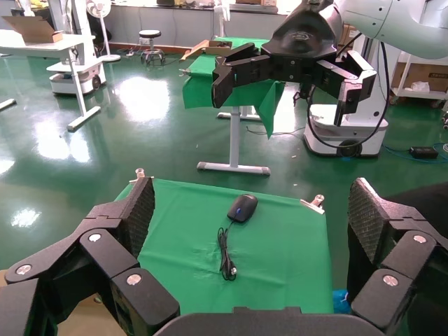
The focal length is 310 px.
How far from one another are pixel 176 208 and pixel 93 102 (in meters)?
2.622

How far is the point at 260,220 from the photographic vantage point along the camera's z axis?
79.2cm

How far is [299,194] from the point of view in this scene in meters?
1.905

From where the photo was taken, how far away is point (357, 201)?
14.5cm

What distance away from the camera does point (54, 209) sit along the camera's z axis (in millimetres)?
1737

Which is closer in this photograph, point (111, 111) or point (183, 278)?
point (183, 278)

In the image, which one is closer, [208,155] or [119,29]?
[208,155]

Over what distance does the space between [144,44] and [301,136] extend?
335.5cm

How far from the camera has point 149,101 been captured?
10.283 feet

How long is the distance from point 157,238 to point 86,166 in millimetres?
1592

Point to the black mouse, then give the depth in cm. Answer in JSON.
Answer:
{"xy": [242, 208], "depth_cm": 79.8}

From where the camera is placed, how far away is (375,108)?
6.849 feet

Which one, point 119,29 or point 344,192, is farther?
point 119,29

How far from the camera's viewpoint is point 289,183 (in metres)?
2.008

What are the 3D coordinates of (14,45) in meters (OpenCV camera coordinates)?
(-1.554, -0.906, 2.294)

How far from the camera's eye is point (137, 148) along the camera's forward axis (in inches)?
92.34

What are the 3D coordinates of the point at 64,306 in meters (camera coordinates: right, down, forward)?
(-0.053, 0.046, 0.100)

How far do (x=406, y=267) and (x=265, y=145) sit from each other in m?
2.367
